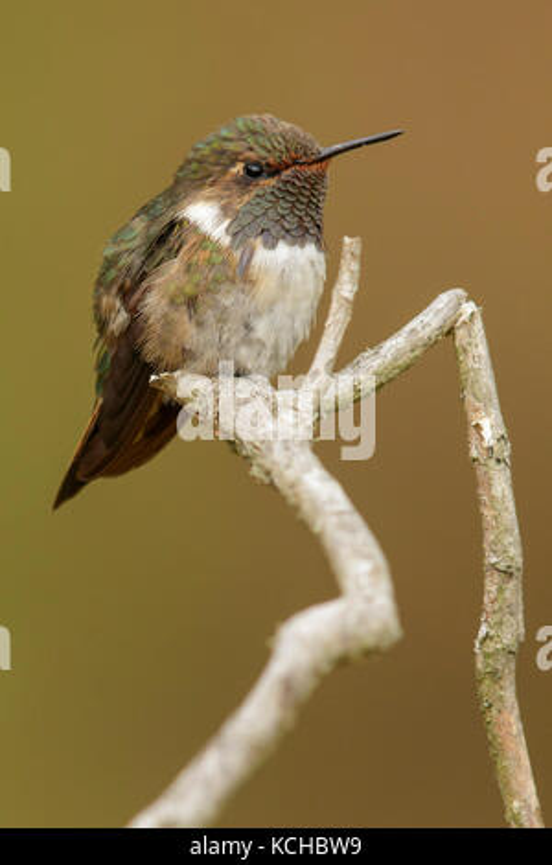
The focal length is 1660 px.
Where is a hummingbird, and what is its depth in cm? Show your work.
Position in the image: (205, 284)
Endpoints: (57, 505), (304, 133)
Size in the image = √((304 - 57)² + (505 - 133)²) = 447 px
Physical size ≈ 7.1 cm
Depth = focal length × physical size / size in the image = 1660 × 7.1 / 447 = 26.4 cm
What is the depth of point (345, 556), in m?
0.175
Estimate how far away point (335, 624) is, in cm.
16.6
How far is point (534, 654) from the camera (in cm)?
34.1
